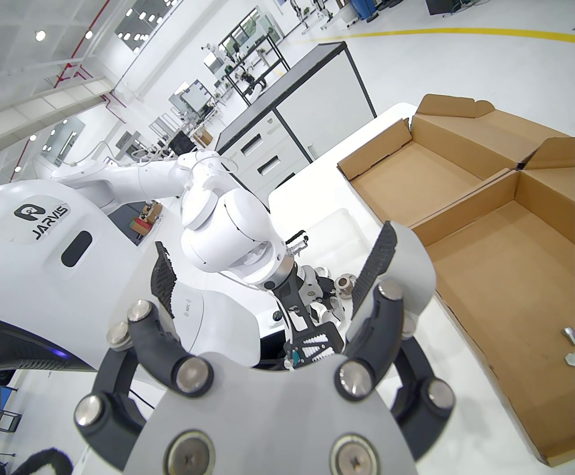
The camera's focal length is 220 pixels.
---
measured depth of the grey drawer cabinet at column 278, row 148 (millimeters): 1069
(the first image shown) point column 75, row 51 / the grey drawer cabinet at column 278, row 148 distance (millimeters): 6683
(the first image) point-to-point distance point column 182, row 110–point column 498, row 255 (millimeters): 6484
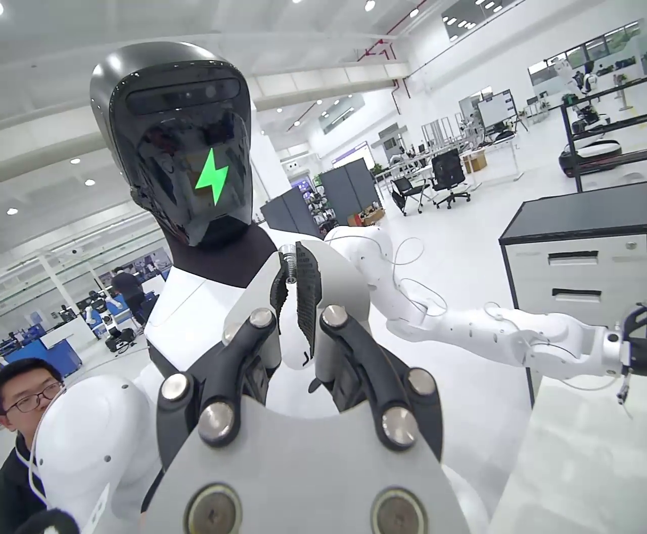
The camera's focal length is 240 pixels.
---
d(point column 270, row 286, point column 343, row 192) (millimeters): 4709
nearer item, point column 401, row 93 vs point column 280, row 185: point column 280, row 185
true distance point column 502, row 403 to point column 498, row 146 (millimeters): 5785
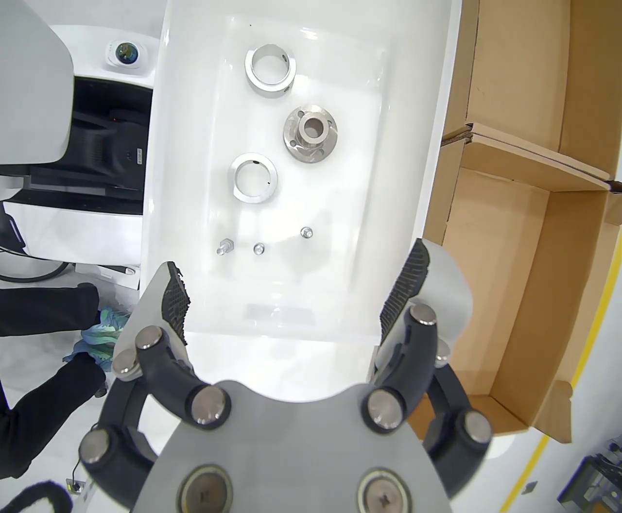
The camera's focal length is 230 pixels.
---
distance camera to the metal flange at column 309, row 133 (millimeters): 225
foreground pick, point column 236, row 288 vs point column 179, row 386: point column 179, row 386
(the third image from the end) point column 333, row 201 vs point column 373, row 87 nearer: point column 333, row 201
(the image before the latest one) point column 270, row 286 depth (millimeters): 105
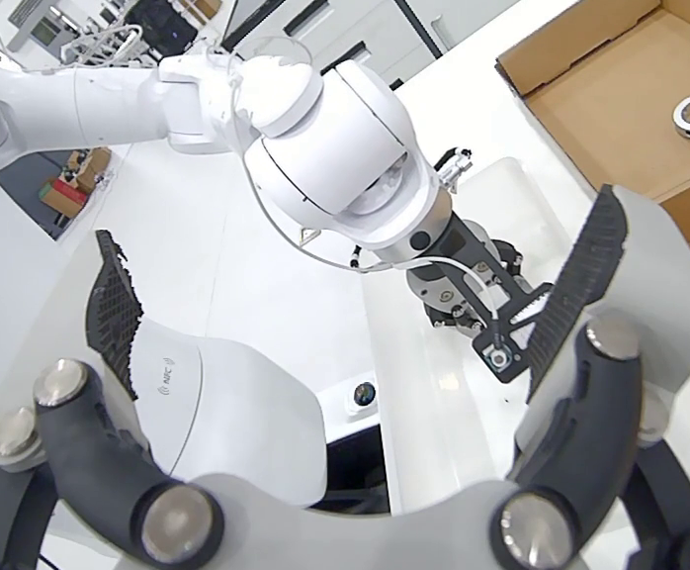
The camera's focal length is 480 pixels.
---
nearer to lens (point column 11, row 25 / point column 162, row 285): point column 162, row 285
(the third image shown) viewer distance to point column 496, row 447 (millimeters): 351
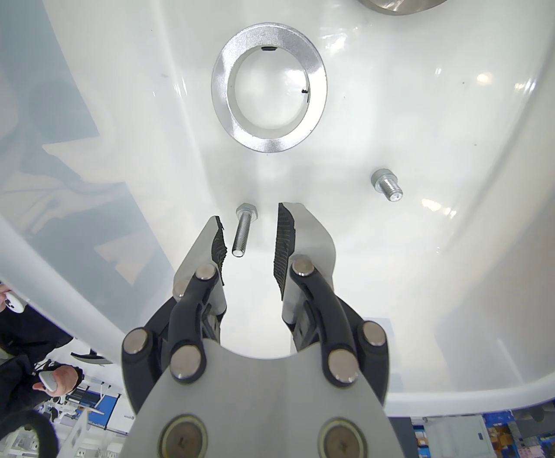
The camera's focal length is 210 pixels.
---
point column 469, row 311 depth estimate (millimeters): 189
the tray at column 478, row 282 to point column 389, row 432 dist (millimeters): 202
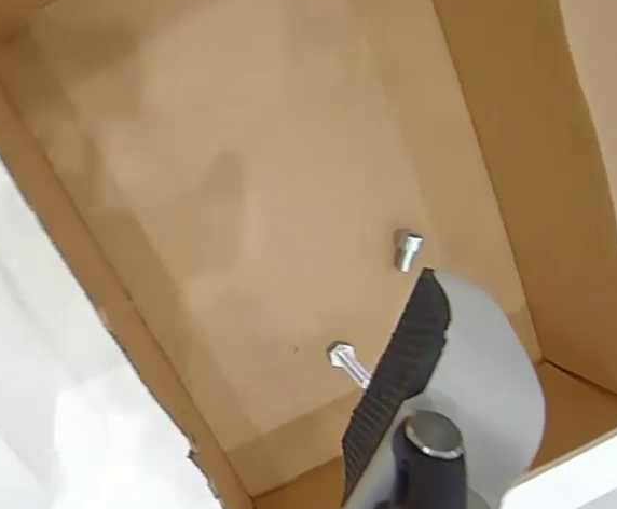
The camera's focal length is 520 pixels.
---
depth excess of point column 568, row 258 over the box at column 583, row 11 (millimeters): 58
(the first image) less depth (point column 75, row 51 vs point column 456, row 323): point column 456, row 323
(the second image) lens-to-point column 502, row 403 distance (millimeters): 1081
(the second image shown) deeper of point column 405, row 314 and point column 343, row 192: point column 343, row 192
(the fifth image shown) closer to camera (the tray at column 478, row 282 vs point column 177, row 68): point column 177, row 68
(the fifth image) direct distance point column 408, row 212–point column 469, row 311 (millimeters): 159
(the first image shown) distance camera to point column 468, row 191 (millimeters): 337
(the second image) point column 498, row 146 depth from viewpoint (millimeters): 4859
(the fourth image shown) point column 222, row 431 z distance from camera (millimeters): 501
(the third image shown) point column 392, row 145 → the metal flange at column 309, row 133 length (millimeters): 97
